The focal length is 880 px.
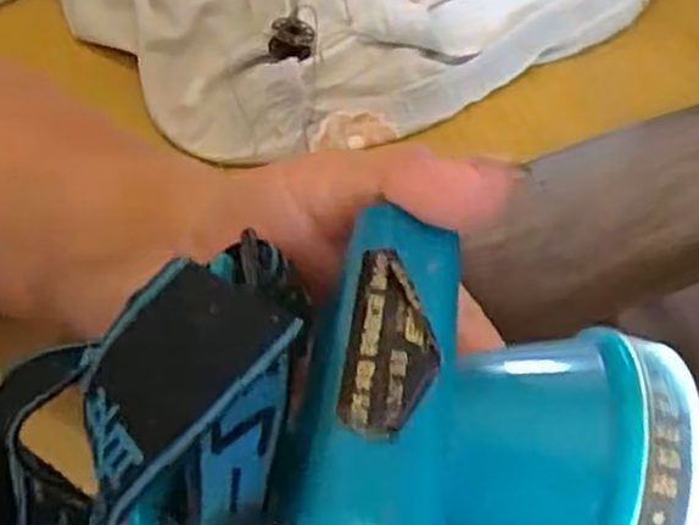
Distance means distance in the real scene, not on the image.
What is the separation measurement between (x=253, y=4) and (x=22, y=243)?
0.630ft

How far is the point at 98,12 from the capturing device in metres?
0.414

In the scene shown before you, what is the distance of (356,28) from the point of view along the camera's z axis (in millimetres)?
406

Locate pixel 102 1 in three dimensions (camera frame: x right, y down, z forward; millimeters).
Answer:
(-116, -124, 415)

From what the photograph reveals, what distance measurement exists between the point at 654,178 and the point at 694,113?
0.156 ft

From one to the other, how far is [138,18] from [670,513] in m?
0.324

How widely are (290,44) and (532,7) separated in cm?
11.7

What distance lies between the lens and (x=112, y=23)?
407 millimetres

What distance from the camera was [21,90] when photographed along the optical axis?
0.296 metres

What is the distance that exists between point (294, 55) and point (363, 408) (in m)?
0.268

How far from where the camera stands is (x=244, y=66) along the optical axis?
0.395 meters

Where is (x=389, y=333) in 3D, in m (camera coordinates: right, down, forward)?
(0.007, 0.012, 0.160)

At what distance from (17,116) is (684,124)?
0.956ft

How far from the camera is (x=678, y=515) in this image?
0.510ft

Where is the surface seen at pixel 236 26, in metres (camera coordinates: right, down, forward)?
(-0.052, -0.109, 0.401)

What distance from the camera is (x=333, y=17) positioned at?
40.8 cm

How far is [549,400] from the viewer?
17.1 cm

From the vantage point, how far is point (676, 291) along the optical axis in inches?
22.27
